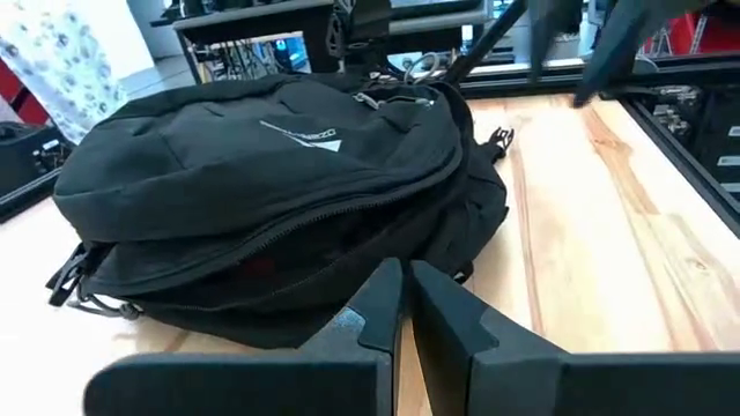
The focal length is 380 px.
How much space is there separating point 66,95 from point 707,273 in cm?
427.6

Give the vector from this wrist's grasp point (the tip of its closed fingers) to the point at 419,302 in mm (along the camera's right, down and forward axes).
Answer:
(1, 2, -22)

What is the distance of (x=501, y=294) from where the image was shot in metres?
0.247

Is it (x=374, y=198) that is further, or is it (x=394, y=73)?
(x=394, y=73)

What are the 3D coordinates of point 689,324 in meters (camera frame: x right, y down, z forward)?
(0.178, 0.063, 0.208)

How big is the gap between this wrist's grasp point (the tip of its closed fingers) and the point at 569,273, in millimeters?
191

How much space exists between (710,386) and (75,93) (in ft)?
14.214

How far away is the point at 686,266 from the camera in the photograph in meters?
0.242

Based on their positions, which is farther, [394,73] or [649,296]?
[394,73]

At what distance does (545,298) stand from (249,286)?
183 mm

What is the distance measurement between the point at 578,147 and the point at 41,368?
0.502m

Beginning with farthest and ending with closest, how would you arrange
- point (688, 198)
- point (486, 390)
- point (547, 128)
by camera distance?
1. point (547, 128)
2. point (688, 198)
3. point (486, 390)

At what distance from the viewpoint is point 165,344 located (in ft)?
0.818

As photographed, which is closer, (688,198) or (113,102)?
(688,198)

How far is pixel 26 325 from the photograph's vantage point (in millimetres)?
290

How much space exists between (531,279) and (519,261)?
19mm

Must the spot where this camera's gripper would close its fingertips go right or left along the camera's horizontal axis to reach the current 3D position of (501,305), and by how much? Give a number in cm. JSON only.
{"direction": "right", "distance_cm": 7.2}

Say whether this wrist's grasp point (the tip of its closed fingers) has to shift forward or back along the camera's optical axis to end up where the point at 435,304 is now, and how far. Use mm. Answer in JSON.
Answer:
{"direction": "back", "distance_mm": 34}

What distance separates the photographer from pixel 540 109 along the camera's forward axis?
19.88 inches

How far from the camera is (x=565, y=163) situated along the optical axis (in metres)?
0.374

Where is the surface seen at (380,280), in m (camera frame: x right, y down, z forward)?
(0.002, 0.016, 0.089)

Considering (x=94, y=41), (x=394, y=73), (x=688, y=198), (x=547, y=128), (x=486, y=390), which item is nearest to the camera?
(x=486, y=390)

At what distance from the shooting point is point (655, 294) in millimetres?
228

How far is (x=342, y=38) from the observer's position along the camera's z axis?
0.551 m

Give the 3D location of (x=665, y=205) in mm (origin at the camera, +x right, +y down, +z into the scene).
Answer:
(235, -5, 297)

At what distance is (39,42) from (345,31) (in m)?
3.813

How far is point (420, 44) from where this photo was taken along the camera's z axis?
886 mm
